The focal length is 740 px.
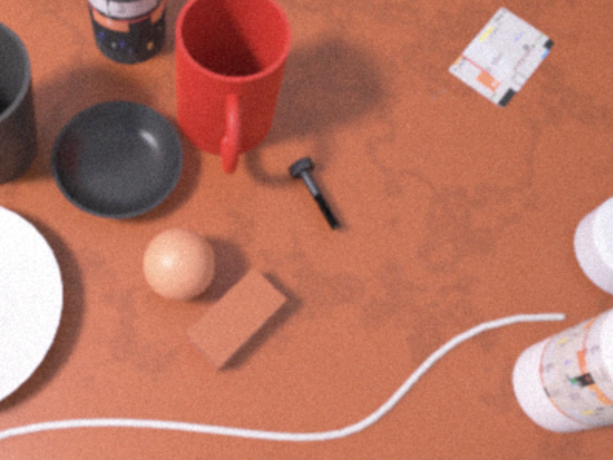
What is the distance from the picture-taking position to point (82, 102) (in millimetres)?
548

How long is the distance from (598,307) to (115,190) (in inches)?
14.09

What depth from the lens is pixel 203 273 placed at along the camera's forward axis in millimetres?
478

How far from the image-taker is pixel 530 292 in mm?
552

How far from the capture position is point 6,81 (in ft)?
1.625

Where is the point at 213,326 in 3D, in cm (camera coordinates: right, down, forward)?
(-6.1, 6.3, 48.7)

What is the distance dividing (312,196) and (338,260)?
4.9 cm

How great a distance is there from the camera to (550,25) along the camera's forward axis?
25.23 inches

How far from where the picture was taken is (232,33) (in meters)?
0.523

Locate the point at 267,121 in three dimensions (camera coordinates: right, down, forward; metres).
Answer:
(-0.028, -0.079, 0.533)

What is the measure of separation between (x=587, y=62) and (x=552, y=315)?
0.228m

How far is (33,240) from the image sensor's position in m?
0.487

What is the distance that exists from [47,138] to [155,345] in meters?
0.176

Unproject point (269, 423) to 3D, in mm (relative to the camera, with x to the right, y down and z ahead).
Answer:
(-25, 126, 490)

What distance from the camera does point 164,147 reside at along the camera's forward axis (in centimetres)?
53.6

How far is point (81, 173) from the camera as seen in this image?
52.3 centimetres
